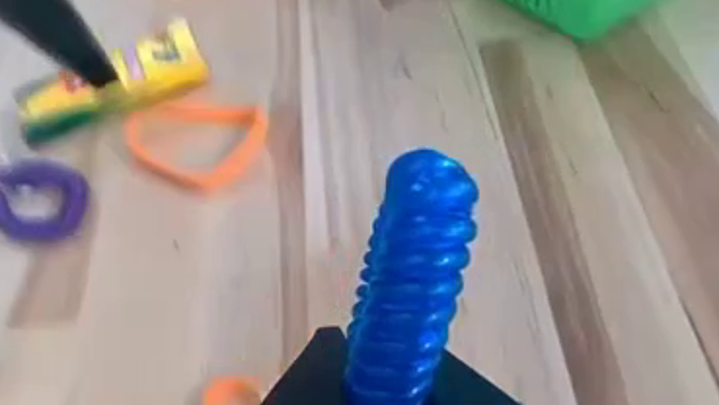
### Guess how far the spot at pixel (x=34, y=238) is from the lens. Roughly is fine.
Around 27 cm.

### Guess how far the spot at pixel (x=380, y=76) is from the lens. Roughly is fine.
Around 31 cm.

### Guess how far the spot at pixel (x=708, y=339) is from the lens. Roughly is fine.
Around 22 cm.

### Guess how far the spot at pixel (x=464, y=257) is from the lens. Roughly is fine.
Around 8 cm.

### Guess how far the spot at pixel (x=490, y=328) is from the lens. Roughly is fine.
Around 22 cm.

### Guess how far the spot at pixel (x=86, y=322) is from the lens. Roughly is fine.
Around 24 cm.

